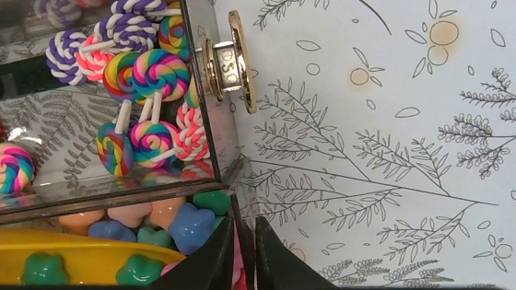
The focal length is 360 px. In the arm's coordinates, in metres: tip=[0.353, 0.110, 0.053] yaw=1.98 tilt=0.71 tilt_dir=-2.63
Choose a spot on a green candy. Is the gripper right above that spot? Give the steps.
Green candy: pixel (42, 270)
Where the gripper would land: (251, 204)
Offset right in the picture ~ -0.100 m
Offset up in the picture ~ -0.030 m
Picture right, in the arm's axes = (cos(yaw), sin(yaw)) = (cos(1.98), sin(1.98)) = (-0.398, 0.917)
Picture up, in the arm's axes = (-sin(yaw), cos(yaw)) = (-0.917, -0.398)
Move = offset right * picture right + offset up * picture up = -0.100 * (-0.398, 0.917) + (-0.030) * (-0.917, -0.398) = (0.067, -0.080) m
Goal = tip + move = (0.353, 0.110) + (0.067, -0.080) = (0.420, 0.030) m
Distance to move = sqrt(0.067**2 + (-0.080)**2) = 0.104 m
Lined up (within 0.02 m)? 0.104 >= 0.02, so no
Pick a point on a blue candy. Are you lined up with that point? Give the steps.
Blue candy: pixel (111, 229)
Where the gripper would land: (251, 204)
Offset right in the picture ~ -0.063 m
Offset up in the picture ~ -0.007 m
Picture right, in the arm's axes = (cos(yaw), sin(yaw)) = (cos(1.98), sin(1.98)) = (-0.398, 0.917)
Picture up, in the arm's axes = (-sin(yaw), cos(yaw)) = (-0.917, -0.398)
Move = offset right * picture right + offset up * picture up = -0.063 * (-0.398, 0.917) + (-0.007) * (-0.917, -0.398) = (0.031, -0.055) m
Goal = tip + move = (0.353, 0.110) + (0.031, -0.055) = (0.384, 0.055) m
Distance to move = sqrt(0.031**2 + (-0.055)**2) = 0.063 m
Lined up (within 0.02 m)? 0.063 >= 0.02, so no
